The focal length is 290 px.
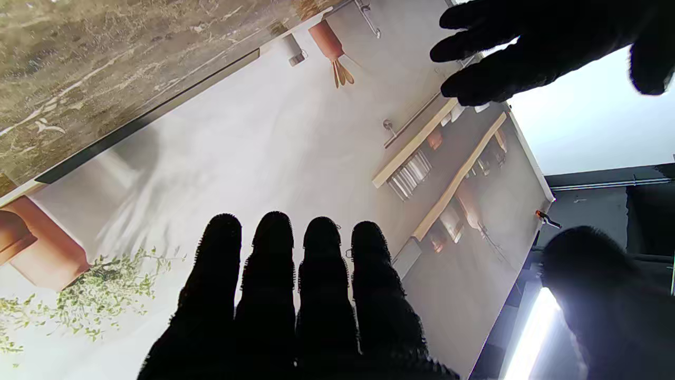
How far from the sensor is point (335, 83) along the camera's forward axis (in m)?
0.777

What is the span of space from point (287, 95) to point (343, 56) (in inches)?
8.57

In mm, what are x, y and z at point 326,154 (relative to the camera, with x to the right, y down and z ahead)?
(-4, -88, 739)

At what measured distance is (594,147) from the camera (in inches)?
91.09

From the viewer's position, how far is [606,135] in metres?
2.149

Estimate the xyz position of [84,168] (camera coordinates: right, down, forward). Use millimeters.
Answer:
(-430, -36, 505)

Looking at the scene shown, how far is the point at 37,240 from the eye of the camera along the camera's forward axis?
0.465 meters

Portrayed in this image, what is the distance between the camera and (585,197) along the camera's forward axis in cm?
267.9

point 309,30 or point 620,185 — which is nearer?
point 309,30

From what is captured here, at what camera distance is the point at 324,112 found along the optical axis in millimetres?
751

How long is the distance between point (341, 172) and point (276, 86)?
266 millimetres

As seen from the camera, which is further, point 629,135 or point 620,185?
point 620,185

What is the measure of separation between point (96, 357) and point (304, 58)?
30.06 inches

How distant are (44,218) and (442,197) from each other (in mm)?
930

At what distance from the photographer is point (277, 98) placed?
2.298 feet

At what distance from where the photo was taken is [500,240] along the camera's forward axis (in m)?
1.038

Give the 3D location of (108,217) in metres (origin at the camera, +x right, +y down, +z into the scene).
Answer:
(-0.397, 0.053, 0.519)

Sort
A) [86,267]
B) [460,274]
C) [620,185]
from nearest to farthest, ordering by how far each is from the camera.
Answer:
1. [86,267]
2. [460,274]
3. [620,185]

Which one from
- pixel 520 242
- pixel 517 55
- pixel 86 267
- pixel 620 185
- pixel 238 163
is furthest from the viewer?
pixel 620 185

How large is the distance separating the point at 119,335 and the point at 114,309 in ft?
0.162

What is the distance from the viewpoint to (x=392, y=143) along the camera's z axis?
2.704 ft

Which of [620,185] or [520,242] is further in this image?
[620,185]

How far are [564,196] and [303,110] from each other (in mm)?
3244
